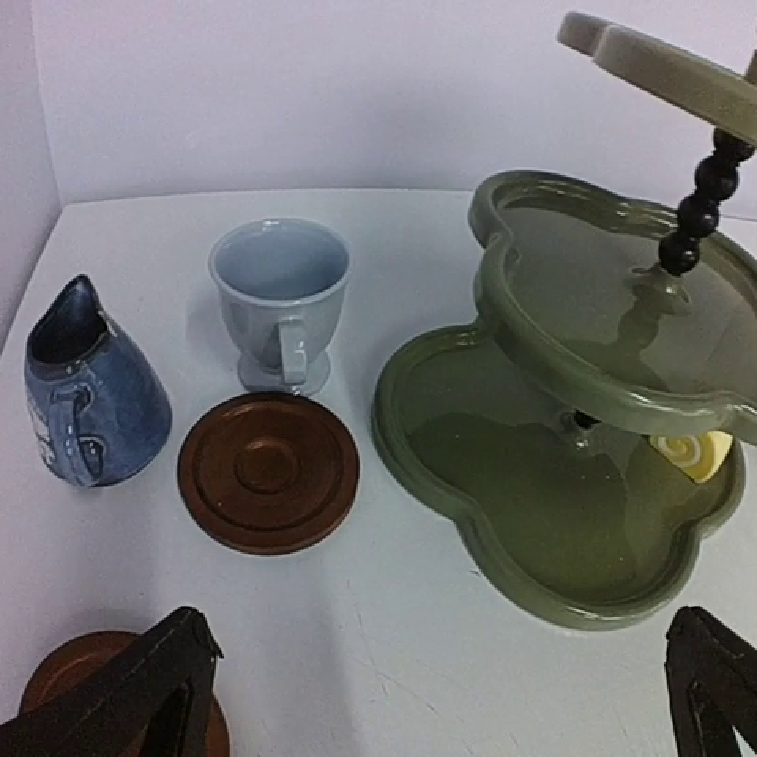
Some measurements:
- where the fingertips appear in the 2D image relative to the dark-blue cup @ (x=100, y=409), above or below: below
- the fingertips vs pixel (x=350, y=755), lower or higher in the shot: higher
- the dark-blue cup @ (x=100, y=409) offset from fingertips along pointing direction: 6.0in
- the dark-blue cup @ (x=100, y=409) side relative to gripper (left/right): left
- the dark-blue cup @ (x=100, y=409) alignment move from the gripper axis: left: 7.3in, then down: 1.5in
